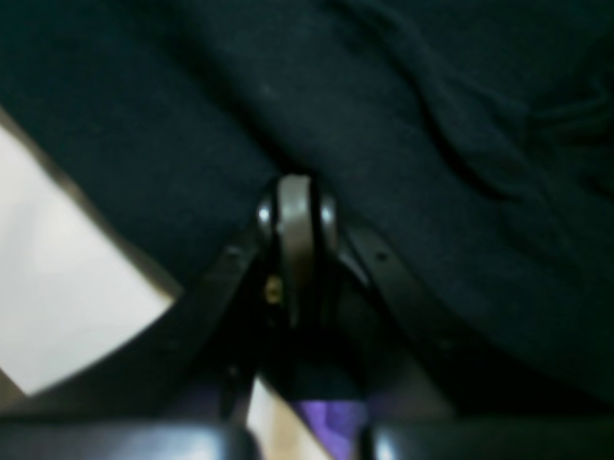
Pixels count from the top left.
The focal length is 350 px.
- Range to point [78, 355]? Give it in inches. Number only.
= 5.3
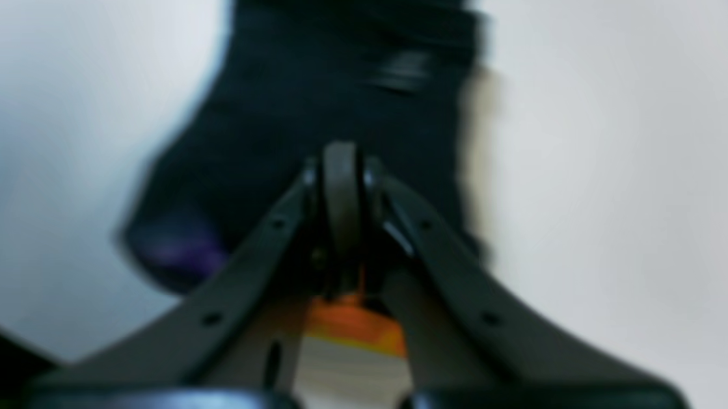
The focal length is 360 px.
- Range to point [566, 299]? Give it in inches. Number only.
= 7.5
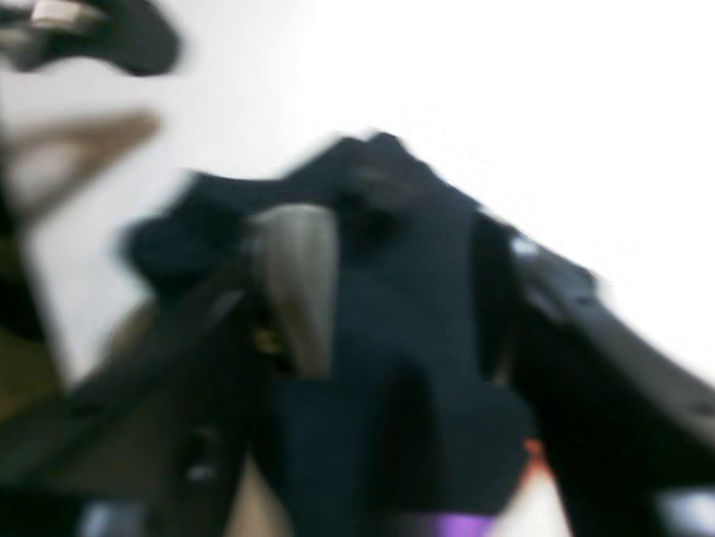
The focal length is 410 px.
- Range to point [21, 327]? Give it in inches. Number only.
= 40.6
